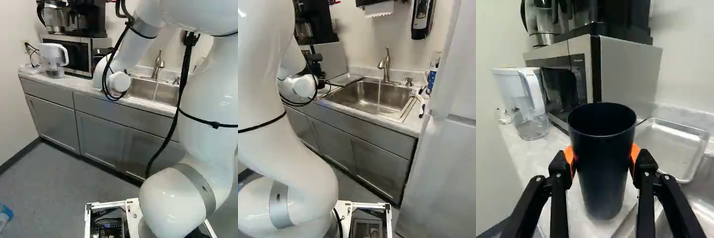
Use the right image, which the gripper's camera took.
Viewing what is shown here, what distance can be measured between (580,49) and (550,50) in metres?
0.160

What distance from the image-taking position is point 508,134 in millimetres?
548

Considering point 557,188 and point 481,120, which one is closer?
point 557,188

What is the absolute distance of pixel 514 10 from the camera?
71.8 cm

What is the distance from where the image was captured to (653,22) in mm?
514

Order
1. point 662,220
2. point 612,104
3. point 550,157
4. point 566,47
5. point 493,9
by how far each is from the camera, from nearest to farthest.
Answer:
point 612,104 < point 662,220 < point 566,47 < point 550,157 < point 493,9

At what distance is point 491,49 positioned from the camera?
71.4cm

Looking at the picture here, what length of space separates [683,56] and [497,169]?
1297 millimetres

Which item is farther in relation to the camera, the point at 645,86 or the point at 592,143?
the point at 645,86

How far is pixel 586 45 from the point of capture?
0.262 m

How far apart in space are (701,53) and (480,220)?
1.642 meters

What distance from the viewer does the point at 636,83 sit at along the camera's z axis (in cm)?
41.0

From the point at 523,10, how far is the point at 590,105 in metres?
0.663

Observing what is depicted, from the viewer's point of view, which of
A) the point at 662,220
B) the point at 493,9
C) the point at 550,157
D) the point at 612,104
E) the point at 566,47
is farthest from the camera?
the point at 493,9

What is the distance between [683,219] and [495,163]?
1118mm

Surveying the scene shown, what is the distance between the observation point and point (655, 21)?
50.6 centimetres

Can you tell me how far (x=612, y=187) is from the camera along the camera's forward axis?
0.135m

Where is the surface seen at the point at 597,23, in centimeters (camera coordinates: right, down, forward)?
(0.6, -23.1, 29.5)

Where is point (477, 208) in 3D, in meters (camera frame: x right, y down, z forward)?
(-0.828, 0.632, 0.814)

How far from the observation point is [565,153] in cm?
14.7

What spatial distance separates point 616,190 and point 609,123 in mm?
93

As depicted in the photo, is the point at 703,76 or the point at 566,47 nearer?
the point at 566,47

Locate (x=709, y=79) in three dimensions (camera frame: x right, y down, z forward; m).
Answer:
(0.434, -0.152, 0.426)
